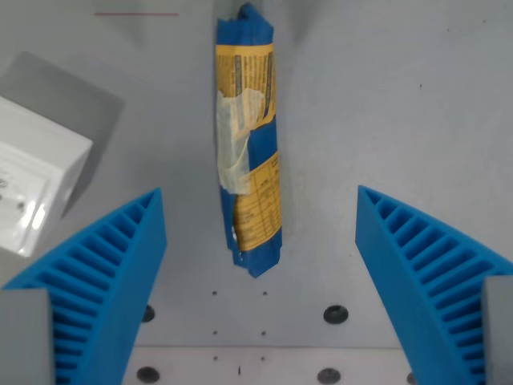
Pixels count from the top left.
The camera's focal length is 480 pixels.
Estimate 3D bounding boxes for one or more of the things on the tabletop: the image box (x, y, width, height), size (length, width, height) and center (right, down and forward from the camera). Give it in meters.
blue and yellow wrapper: [216, 4, 66, 274], [0.150, 0.034, 0.037], [-0.005, -0.024, 0.279] m

